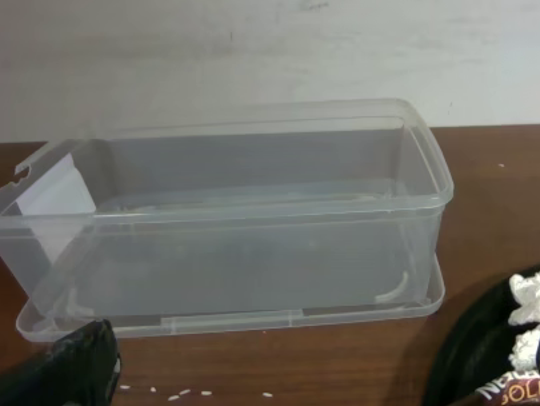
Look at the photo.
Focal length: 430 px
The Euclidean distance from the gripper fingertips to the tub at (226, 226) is 0.186 m.
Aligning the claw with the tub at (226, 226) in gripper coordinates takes 0.065 m left and 0.068 m down.
